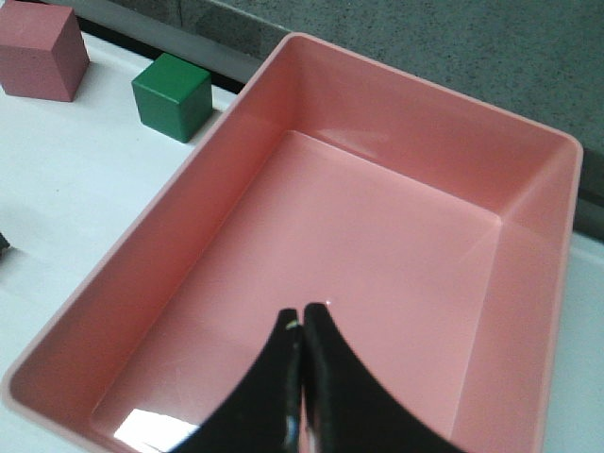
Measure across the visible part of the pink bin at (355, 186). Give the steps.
Real span ≈ 25.2 cm
Opposite edges: (126, 232), (562, 292)
Span in pixels = √((562 - 126)² + (292 - 232)²) = 440 px
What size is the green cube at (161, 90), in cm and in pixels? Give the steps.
Real span ≈ 7.2 cm
Opposite edges: (135, 78), (210, 114)
Span in pixels = √((210 - 135)² + (114 - 78)²) = 83 px
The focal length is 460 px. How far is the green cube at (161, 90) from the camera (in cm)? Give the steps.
Depth = focal length · real span / span in pixels = 460 · 7.2 / 83 = 39.9 cm
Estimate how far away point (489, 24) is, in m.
0.436
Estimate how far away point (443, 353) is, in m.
0.346
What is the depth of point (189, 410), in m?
0.301
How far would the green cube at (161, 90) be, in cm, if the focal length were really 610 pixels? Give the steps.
Depth = focal length · real span / span in pixels = 610 · 7.2 / 83 = 52.9 cm
